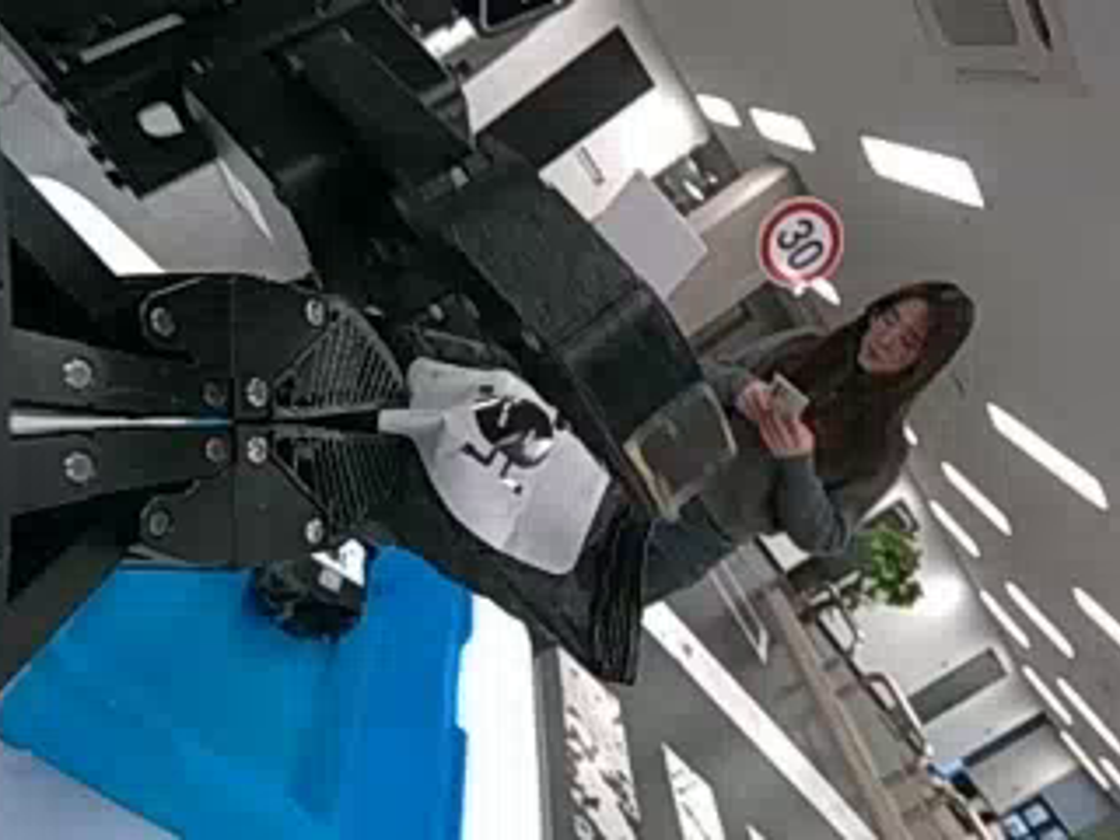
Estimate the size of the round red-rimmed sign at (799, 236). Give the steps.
Physical size ≈ 48.4 cm
Endpoints: (799, 197), (799, 288)
Size in the image = 288 − 197 = 91 px
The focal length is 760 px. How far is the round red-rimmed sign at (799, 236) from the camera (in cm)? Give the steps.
Distance from the camera = focal length × physical size ÷ size in the image = 760 × 48.4 ÷ 91 = 404.2 cm
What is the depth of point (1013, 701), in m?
7.522
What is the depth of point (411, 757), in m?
0.455
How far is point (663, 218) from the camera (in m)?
1.509
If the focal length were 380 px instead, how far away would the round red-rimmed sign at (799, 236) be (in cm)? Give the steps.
Distance from the camera = focal length × physical size ÷ size in the image = 380 × 48.4 ÷ 91 = 202.1 cm
